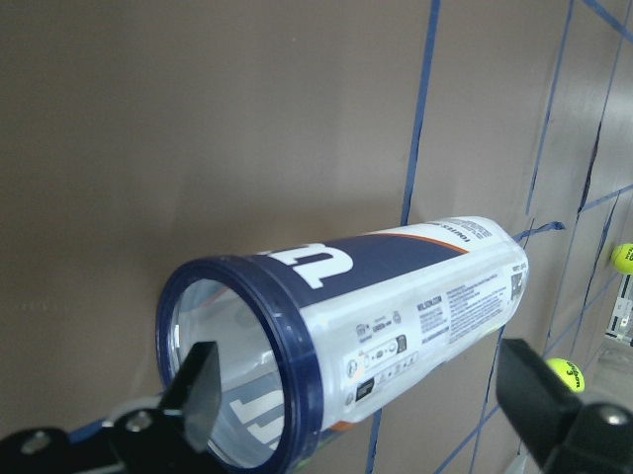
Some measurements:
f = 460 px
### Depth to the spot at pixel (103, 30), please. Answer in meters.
0.138 meters

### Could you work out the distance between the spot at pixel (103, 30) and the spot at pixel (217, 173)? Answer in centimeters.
6.2 centimeters

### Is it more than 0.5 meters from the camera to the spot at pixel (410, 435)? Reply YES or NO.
NO

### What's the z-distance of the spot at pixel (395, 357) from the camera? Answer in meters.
0.166 meters

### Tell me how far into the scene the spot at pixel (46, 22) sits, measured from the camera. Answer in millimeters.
127 millimeters

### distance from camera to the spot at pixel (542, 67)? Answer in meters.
0.408 meters

